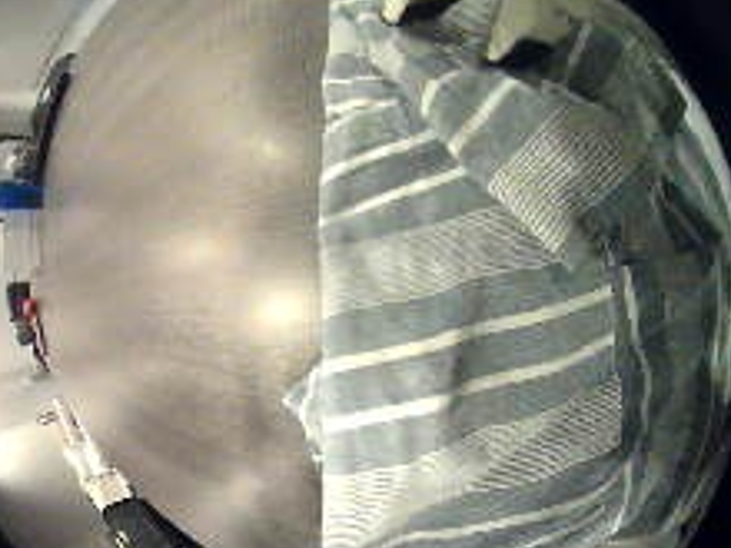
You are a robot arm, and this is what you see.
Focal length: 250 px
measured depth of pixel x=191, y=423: 12.6cm
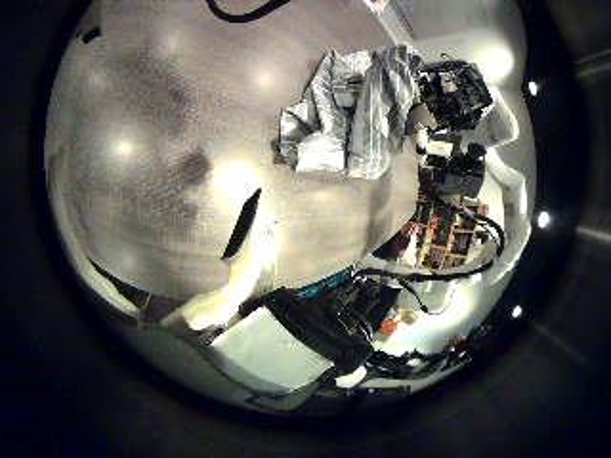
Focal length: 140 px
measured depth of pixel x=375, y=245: 42.8cm
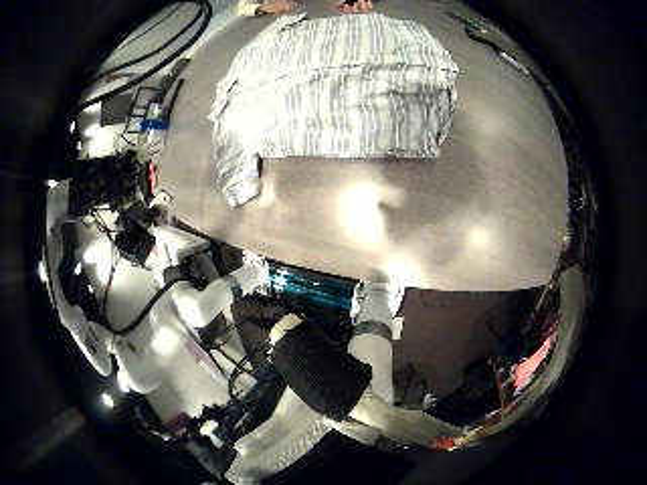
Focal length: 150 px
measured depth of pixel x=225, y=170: 39.0cm
